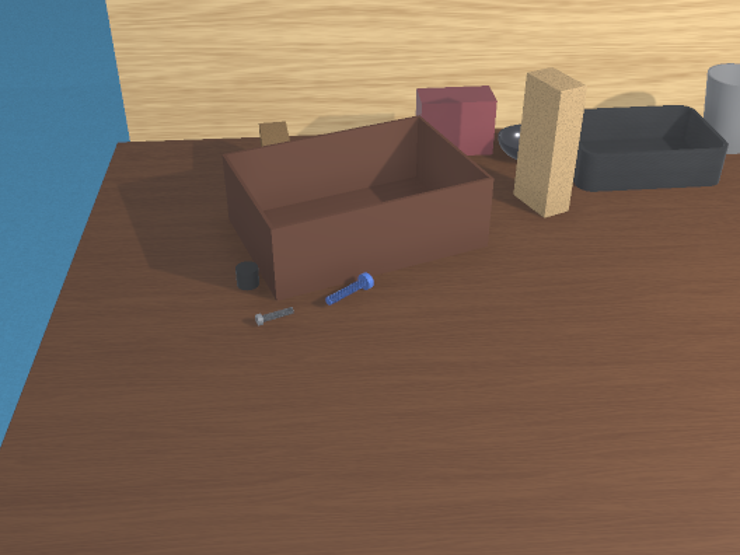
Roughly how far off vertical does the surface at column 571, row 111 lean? 0 degrees
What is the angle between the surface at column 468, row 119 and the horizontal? 90 degrees
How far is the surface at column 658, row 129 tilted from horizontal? 90 degrees
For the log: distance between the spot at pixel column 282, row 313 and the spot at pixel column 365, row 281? 0.104 m
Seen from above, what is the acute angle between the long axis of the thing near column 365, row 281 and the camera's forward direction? 47 degrees
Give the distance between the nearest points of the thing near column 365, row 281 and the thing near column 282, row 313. 0.039 m
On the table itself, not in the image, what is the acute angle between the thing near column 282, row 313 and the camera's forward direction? 64 degrees
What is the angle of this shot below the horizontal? 36 degrees
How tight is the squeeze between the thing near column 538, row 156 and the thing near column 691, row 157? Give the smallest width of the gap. 0.051 m
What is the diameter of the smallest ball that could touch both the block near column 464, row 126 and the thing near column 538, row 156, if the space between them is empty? 0.111 m
